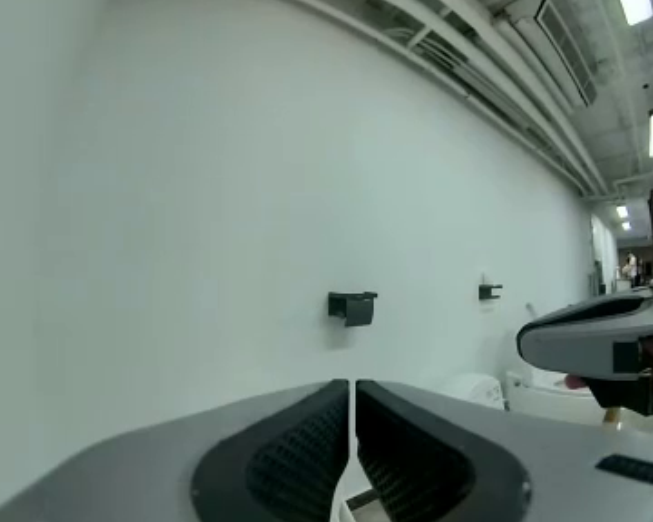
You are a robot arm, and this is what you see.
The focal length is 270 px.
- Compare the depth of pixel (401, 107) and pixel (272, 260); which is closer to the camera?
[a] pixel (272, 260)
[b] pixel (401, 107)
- a
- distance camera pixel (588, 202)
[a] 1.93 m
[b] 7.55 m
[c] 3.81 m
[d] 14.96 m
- c
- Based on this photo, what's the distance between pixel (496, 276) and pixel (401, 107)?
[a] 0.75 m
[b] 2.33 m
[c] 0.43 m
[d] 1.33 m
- d
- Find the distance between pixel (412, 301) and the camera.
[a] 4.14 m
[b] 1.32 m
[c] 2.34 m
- b
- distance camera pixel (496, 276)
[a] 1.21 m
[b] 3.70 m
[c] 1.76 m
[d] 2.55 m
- c
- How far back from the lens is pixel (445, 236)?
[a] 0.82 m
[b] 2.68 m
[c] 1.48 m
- c
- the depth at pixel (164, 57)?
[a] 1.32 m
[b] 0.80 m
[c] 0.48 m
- b
